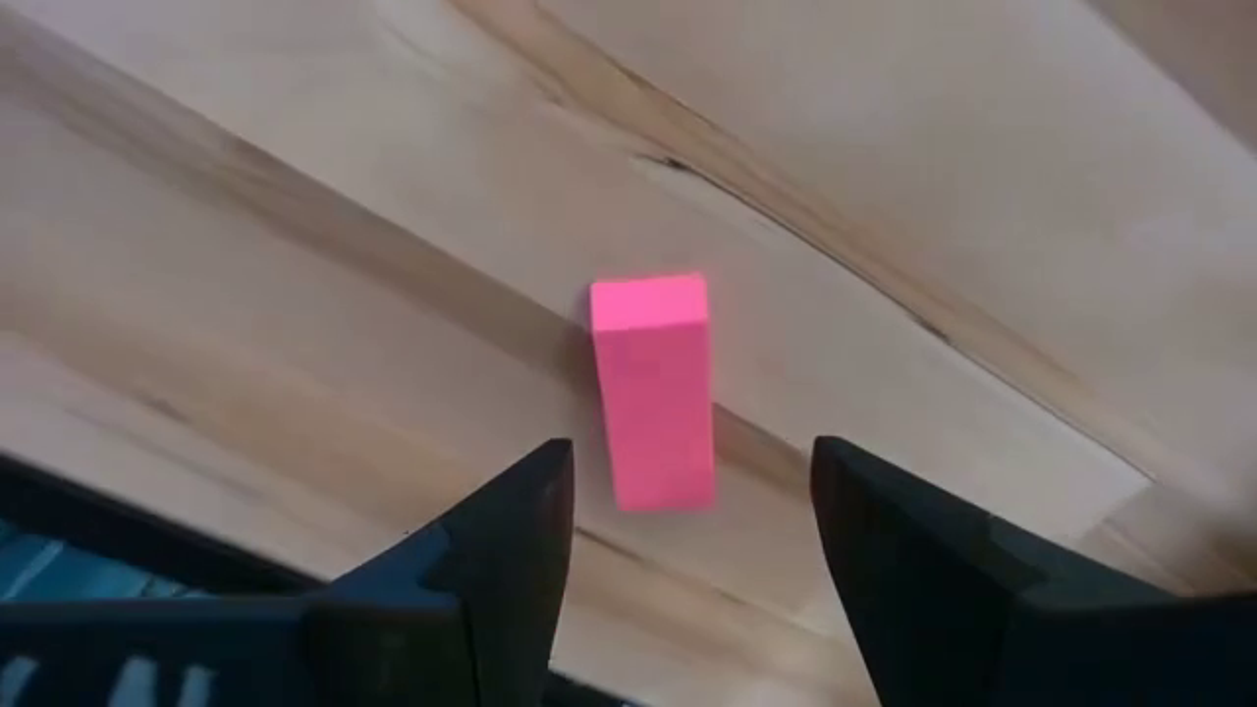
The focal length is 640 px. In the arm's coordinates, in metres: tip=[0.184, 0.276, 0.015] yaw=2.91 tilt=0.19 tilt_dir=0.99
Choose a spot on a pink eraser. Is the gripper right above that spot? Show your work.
Pink eraser: at (653, 389)
Spot straight below the gripper: (701, 414)
Offset right in the image ≈ -0.009 m
Offset up in the image ≈ 0.005 m
Image right, in the arm's axes = (cos(yaw), sin(yaw)) = (cos(2.91), sin(2.91)) = (-0.973, 0.230)
Image up, in the arm's axes = (-sin(yaw), cos(yaw)) = (-0.230, -0.973)
Move = offset right × image right + offset up × image up = -0.009 × (-0.973, 0.230) + 0.005 × (-0.230, -0.973) = (0.008, -0.007) m
Target = tip + move = (0.184, 0.276) + (0.008, -0.007) = (0.192, 0.269) m
Length of the move = √(0.008² + (-0.007)²) = 0.011 m
Lined up (within 0.02 m)? 0.011 < 0.02, so yes
